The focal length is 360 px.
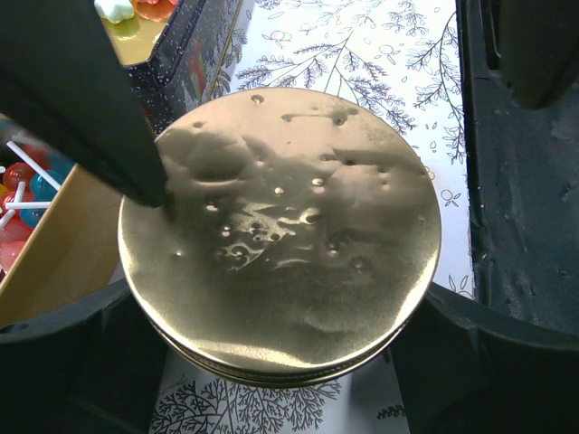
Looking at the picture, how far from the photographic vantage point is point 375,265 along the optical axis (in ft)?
0.267

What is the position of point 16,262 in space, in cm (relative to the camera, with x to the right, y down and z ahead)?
(-7.6, 1.2, 10.0)

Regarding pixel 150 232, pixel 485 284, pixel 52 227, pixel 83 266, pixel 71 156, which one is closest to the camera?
pixel 71 156

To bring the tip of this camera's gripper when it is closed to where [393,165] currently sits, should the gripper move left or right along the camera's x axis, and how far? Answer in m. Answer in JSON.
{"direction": "right", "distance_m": 0.031}

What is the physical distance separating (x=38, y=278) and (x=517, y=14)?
5.65 inches

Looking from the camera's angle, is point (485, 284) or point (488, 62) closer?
point (485, 284)

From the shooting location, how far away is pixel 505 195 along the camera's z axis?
0.175m

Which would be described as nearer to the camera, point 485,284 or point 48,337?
point 48,337

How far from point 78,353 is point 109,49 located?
0.208 ft

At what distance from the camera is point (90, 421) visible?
0.080 metres

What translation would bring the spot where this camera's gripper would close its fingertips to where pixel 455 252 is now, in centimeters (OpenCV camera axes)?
(7.9, -0.3, 0.8)

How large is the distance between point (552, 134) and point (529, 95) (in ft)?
0.499

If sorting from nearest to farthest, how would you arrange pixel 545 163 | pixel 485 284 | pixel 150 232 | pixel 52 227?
pixel 150 232 < pixel 52 227 < pixel 485 284 < pixel 545 163

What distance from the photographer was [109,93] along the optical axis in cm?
6.8

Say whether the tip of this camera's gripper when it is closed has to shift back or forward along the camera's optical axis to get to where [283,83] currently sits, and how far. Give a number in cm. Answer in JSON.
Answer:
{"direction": "forward", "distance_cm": 5.7}

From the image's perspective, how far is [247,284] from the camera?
7.9 centimetres

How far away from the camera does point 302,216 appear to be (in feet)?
0.284

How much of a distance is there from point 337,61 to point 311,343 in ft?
0.627

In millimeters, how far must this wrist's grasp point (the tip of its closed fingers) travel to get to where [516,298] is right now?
103

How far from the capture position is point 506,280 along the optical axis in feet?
0.506

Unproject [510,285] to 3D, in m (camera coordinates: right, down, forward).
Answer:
(0.100, 0.028, 0.153)

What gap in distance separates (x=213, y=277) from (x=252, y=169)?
0.030 meters

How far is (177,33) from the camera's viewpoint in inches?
5.94

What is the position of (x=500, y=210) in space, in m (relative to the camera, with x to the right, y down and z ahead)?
(0.106, -0.005, 0.171)

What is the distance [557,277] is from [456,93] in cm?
11.2

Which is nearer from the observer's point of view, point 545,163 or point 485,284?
point 485,284

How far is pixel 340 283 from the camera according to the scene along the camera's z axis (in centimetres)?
8.0
